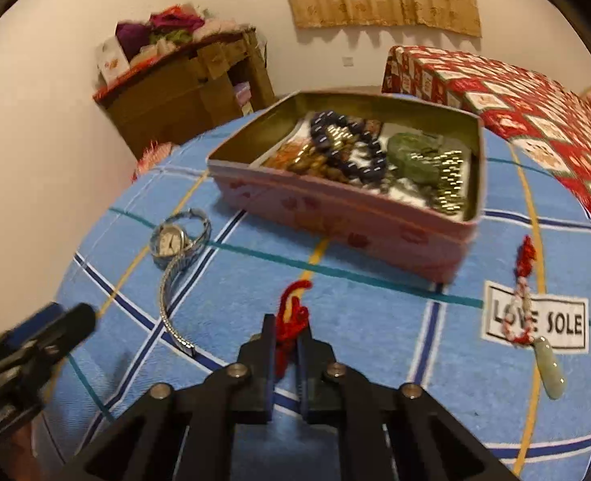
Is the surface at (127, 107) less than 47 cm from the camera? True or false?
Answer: False.
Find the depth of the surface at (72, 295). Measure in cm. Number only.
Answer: 18.0
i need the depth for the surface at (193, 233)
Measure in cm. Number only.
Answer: 20.2
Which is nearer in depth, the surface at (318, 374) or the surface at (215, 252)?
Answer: surface at (318, 374)
